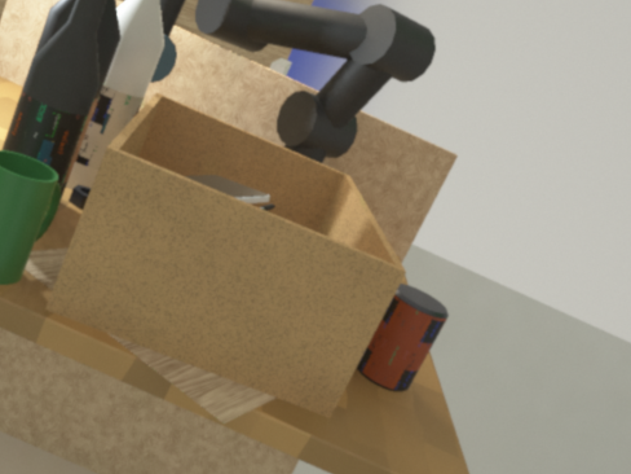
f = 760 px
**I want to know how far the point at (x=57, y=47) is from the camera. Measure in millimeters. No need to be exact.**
788 millimeters.

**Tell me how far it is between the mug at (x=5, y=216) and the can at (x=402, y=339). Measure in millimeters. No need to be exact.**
453 millimeters.

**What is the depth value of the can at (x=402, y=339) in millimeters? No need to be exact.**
875 millimeters.

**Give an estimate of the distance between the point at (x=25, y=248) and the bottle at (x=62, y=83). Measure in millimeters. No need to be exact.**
191 millimeters.

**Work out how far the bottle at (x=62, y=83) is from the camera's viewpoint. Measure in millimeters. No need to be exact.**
787 millimeters.

